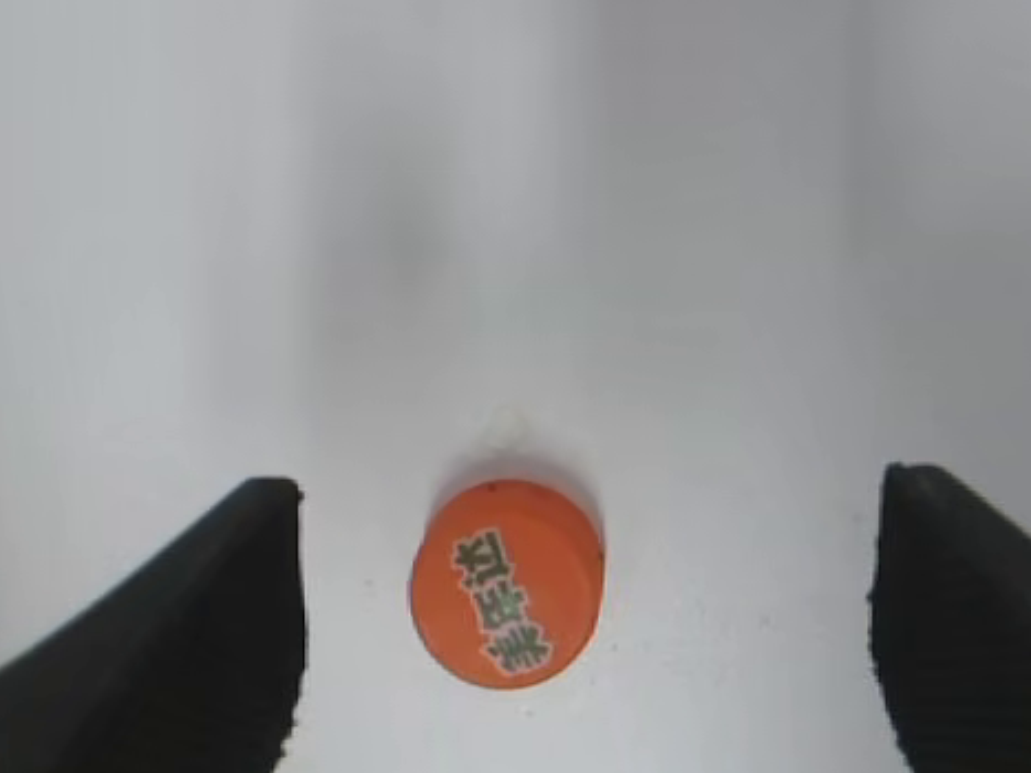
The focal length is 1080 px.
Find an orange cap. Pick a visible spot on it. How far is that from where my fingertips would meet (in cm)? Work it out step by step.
Where the fingertips would meet: pixel (592, 555), depth ≈ 12.1 cm
Orange cap: pixel (506, 573), depth ≈ 15.2 cm
Ahead = object depth − fingertip depth = 15.2 − 12.1 = 3.1 cm
Right of the fingertips ≈ -1.2 cm
Down from the fingertips ≈ 0.9 cm
Total distance = √(ahead² + right² + down²) = √(3.1² + (-1.2)² + 0.9²) = 3.4 cm
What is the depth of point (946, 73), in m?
0.15
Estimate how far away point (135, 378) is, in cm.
16.8
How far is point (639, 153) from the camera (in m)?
0.16
